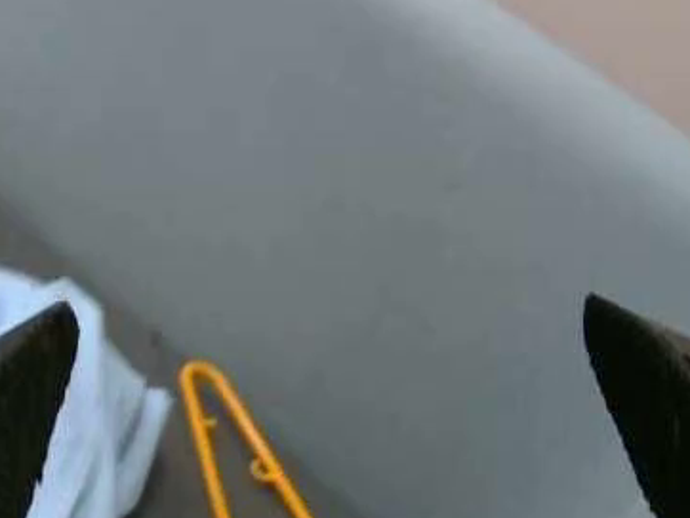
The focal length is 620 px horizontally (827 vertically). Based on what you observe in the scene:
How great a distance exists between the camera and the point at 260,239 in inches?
24.81

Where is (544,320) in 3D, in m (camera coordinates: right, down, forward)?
(0.169, 0.041, 0.550)

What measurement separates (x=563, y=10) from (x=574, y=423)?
30.1cm

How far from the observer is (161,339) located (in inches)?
26.15

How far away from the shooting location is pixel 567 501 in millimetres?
560

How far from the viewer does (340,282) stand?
0.61m

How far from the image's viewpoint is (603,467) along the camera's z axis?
0.55 metres

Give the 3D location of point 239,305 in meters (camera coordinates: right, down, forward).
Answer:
(-0.113, 0.037, 0.647)

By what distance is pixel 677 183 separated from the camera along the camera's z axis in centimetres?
52.5

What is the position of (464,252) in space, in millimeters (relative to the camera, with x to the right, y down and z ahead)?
(104, -3, 566)

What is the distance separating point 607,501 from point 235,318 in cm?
37.4

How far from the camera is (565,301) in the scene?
544mm

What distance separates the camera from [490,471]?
0.58m

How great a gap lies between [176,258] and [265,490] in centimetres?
22.8

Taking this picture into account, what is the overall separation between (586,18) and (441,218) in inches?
8.45

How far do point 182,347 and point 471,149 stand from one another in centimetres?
34.3

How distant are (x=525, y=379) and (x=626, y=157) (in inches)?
6.27

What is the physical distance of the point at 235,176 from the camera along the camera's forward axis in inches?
24.82
